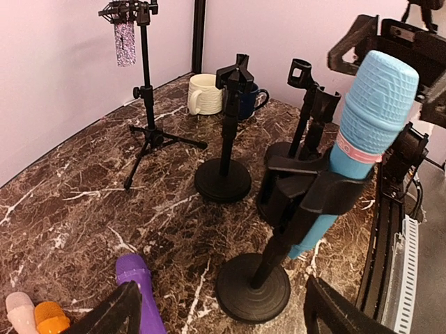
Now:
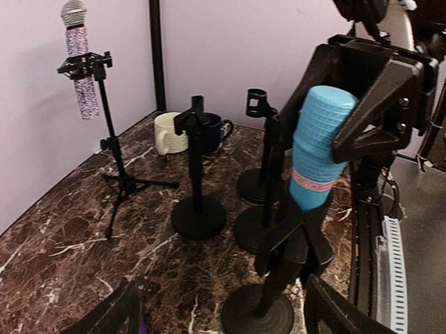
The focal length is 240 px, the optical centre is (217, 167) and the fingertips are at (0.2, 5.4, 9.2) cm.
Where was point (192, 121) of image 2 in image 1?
[235, 76]
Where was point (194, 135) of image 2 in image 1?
[235, 92]
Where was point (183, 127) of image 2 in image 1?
[225, 82]
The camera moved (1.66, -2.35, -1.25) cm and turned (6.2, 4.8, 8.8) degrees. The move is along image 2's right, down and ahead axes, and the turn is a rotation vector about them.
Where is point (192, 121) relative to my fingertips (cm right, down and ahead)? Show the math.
Match in image 1: (235, 76)
Lens distortion: too large to triangulate
Depth ≈ 32.2 cm
Right of the camera = (x − centre x) × depth / focal length = (192 − 217) × 32.2 / 240 = -3.4 cm
Down from the camera = (y − centre y) × depth / focal length = (121 − 167) × 32.2 / 240 = -6.2 cm
From the fingertips = (right, down, depth) − fingertips = (-3.4, -6.2, 32.2) − (0.2, 5.4, 9.2) = (-3.6, -11.6, 23.0) cm
If I closed now, would that point be between the fingertips? no
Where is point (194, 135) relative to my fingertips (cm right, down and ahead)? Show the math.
Match in image 1: (235, 92)
Lens distortion: too large to triangulate
Depth ≈ 33.6 cm
Right of the camera = (x − centre x) × depth / focal length = (194 − 217) × 33.6 / 240 = -3.2 cm
Down from the camera = (y − centre y) × depth / focal length = (135 − 167) × 33.6 / 240 = -4.5 cm
From the fingertips = (right, down, depth) − fingertips = (-3.2, -4.5, 33.6) − (0.2, 5.4, 9.2) = (-3.4, -9.9, 24.4) cm
If I closed now, would that point be between the fingertips? no
